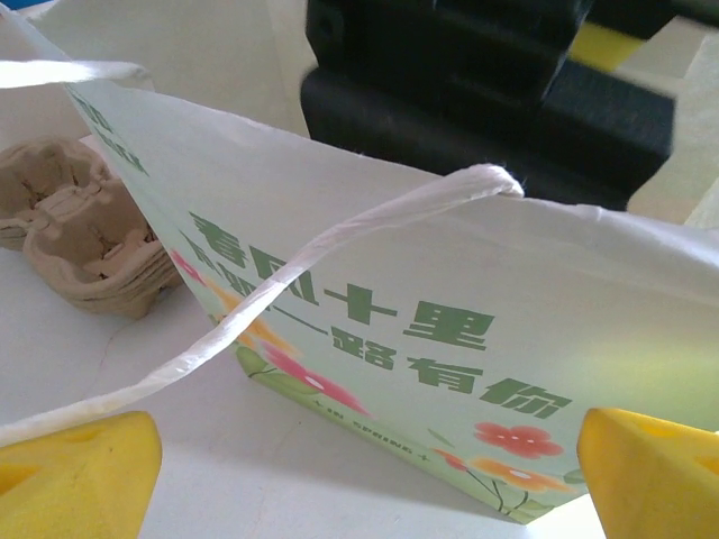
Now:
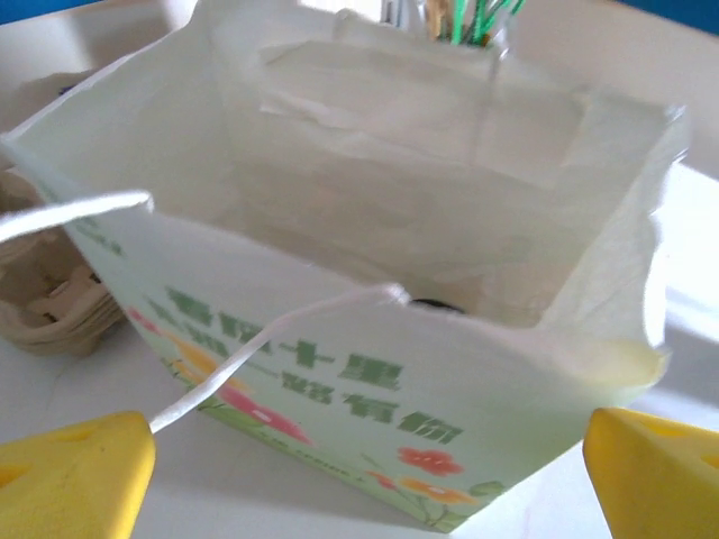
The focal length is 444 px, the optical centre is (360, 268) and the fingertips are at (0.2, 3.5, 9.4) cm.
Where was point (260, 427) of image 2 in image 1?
[313, 395]
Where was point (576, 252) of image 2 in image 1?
[706, 179]
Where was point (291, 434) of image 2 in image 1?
[347, 403]
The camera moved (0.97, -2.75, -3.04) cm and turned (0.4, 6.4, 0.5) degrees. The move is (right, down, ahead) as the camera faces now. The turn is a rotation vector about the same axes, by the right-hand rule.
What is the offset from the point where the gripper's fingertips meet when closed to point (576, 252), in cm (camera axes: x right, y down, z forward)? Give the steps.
In image 1: (706, 179)
Lens distortion: small
Without the rotation = (706, 179) rotated by (-0.4, -6.4, -0.5) degrees = (631, 186)
Disparity in y = 186 - 252 = -66 px
Pixels from centre = 186 - 268 = -82 px
Depth = (focal length * move down - pixels from centre * move ahead) / disparity = (444 * (-2.75) - (-82) * (-3.04)) / (-66) = (-1221 - 249.28) / (-66) = -1470.28 / (-66) = 22.3 cm
Right of the camera ~ 11.0 cm
Down from the camera ~ -0.8 cm
From the fingertips = (right, down, depth) - fingertips = (11.0, -0.8, 22.3) - (0.2, 3.5, 9.4) = (10.8, -4.3, 12.9) cm
Would closing now pinch that exact spot? no
